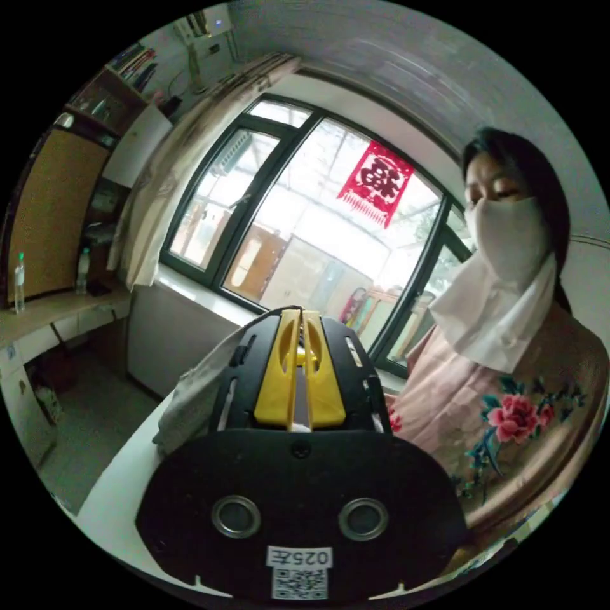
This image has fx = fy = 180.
Where along the depth axis is the point at [435, 228], counting from the camera, in m?
Approx. 1.53 metres
What is the depth value of the point at [222, 173], in m?
Approx. 1.33 metres
What's the camera's distance to the point at [414, 301], in m?
Approx. 1.60 metres
Please estimate how far the point at [399, 260] lies from the point at [435, 228]. In m, please.
Approx. 0.57 metres
